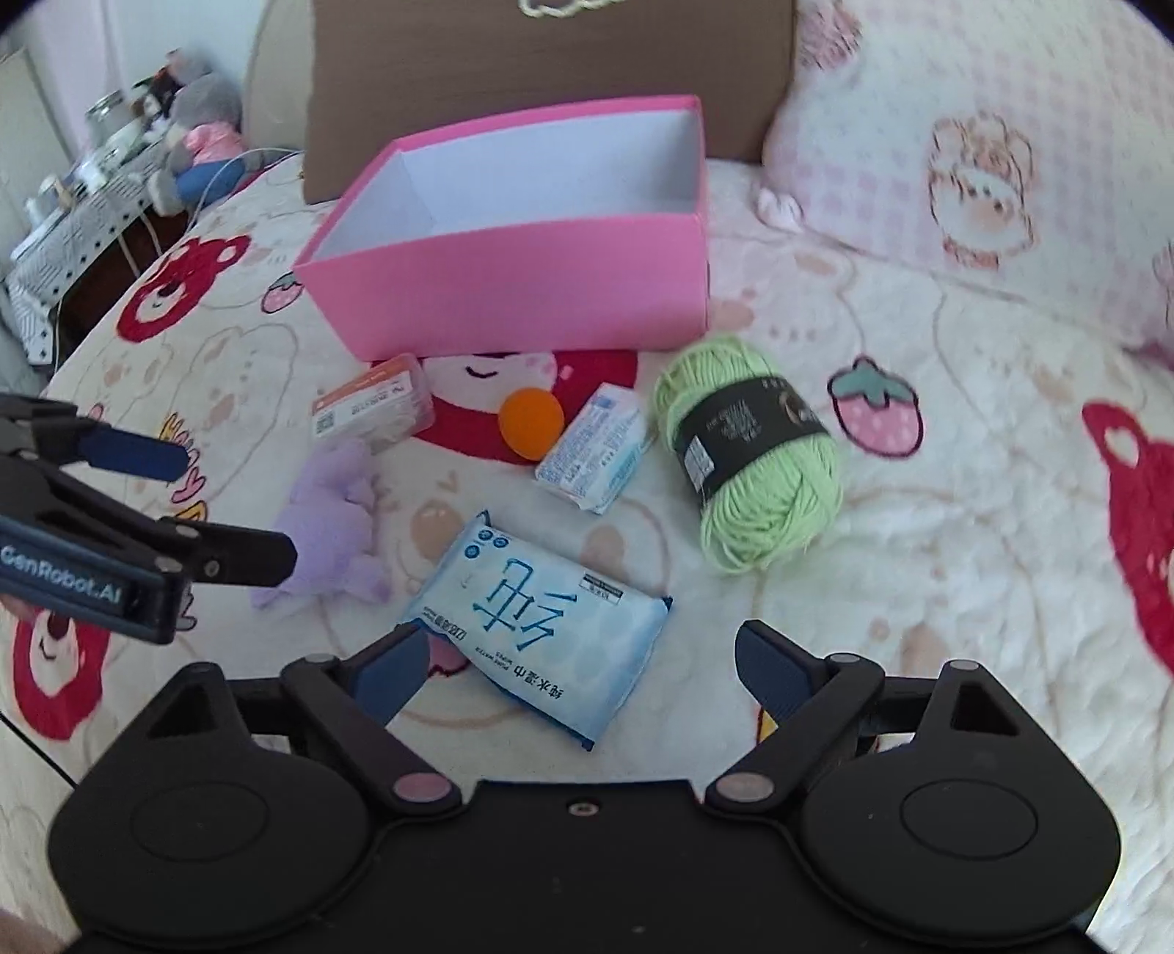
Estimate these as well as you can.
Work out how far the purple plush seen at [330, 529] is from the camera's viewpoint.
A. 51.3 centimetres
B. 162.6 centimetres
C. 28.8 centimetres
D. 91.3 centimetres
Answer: C. 28.8 centimetres
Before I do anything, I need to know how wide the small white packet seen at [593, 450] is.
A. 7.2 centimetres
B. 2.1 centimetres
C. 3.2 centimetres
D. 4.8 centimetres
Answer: D. 4.8 centimetres
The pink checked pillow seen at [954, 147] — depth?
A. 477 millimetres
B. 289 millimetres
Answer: B. 289 millimetres
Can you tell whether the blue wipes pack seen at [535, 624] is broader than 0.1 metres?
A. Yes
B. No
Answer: B. No
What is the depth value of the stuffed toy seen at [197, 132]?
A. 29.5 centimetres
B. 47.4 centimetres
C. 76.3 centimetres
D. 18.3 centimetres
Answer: C. 76.3 centimetres
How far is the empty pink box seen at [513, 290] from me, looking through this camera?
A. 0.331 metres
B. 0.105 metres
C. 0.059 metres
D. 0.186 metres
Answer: A. 0.331 metres
